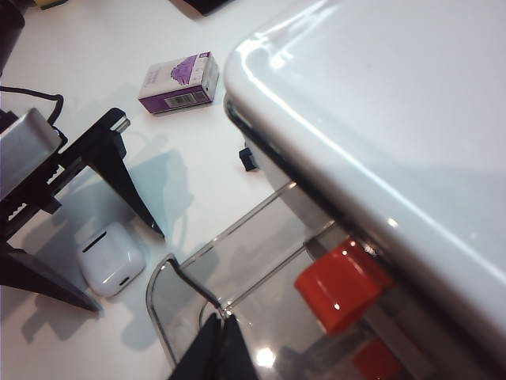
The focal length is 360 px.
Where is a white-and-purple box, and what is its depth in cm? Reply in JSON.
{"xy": [178, 81], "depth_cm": 36.1}
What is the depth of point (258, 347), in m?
0.212
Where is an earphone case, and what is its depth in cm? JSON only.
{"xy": [111, 258], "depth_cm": 26.4}
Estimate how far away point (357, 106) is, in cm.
8.1
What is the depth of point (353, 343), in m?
0.194
